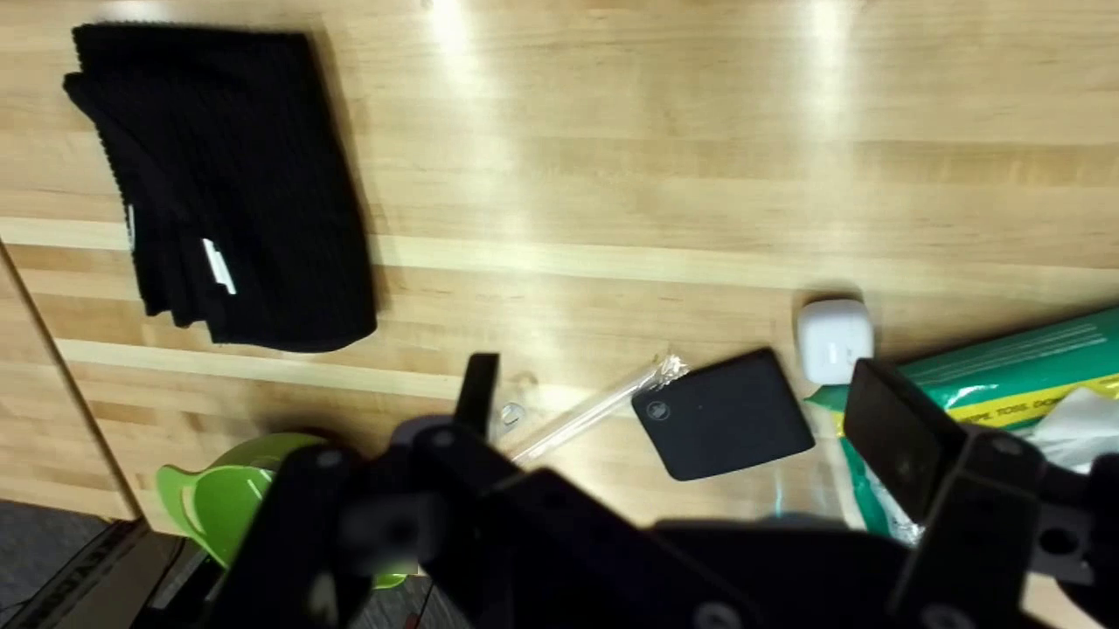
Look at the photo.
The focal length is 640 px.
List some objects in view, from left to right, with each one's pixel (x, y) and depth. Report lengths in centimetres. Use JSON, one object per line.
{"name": "green bowl", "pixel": [215, 506], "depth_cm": 60.7}
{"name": "folded black cloth", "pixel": [225, 155], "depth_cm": 46.4}
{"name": "small clear plastic object", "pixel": [665, 369], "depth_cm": 50.3}
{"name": "black portable hard drive", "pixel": [741, 412], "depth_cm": 49.5}
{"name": "green wipes package", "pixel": [1014, 381], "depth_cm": 39.9}
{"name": "white wipe", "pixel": [1083, 426], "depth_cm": 39.6}

